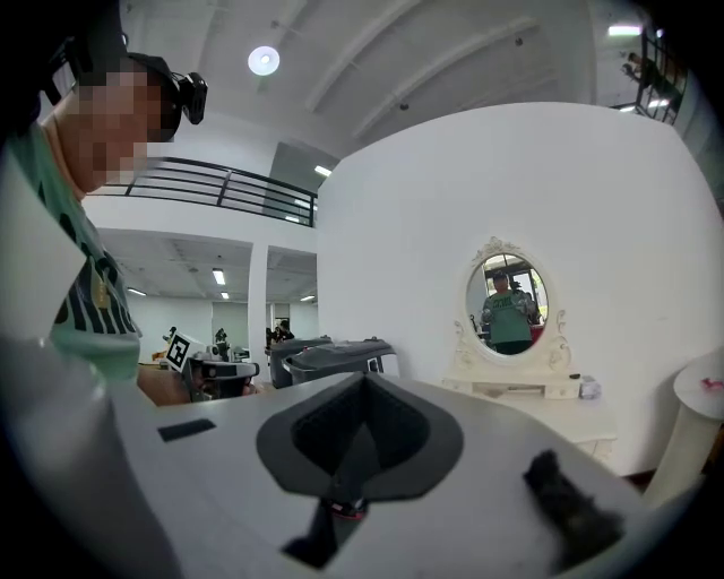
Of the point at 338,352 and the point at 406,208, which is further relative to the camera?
the point at 406,208

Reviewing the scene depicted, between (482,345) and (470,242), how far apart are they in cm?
63.4

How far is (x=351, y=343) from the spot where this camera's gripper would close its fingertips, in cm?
112.5

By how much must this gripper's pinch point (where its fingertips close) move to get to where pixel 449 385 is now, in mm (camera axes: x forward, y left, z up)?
(763, -502, -510)

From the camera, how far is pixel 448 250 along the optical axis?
1059 millimetres

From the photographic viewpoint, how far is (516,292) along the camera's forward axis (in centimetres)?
76.6

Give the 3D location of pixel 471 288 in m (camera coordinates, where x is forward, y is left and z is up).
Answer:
(0.963, -0.656, 0.005)

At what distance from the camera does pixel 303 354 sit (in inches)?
39.02

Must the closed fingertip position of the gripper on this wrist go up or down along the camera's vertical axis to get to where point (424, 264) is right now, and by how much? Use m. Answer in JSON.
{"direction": "up", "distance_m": 0.241}

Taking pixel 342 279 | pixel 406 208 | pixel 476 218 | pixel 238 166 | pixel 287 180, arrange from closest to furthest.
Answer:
pixel 476 218
pixel 406 208
pixel 342 279
pixel 238 166
pixel 287 180

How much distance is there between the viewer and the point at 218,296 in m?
4.827

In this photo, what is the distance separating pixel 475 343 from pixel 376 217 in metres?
1.384

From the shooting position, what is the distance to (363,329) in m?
1.676

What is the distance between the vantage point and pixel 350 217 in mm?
1980

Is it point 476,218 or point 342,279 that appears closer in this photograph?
point 476,218

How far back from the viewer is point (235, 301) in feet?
17.152

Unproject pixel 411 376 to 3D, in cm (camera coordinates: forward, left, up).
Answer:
(122.5, -35.5, -67.5)

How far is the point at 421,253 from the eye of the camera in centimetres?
122.1

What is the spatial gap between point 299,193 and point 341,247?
188.4 centimetres

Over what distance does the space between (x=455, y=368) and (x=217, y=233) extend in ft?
9.498

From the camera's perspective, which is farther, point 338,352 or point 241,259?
point 241,259

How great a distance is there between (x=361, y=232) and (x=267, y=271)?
2.766 metres

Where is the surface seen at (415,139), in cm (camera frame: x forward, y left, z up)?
(127.9, -47.7, 143.4)

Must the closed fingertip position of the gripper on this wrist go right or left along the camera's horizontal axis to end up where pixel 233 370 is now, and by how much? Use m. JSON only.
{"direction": "left", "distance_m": 0.222}

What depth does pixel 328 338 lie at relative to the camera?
6.120 feet

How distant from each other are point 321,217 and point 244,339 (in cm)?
533.1

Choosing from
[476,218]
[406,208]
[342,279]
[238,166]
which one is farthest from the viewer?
[238,166]
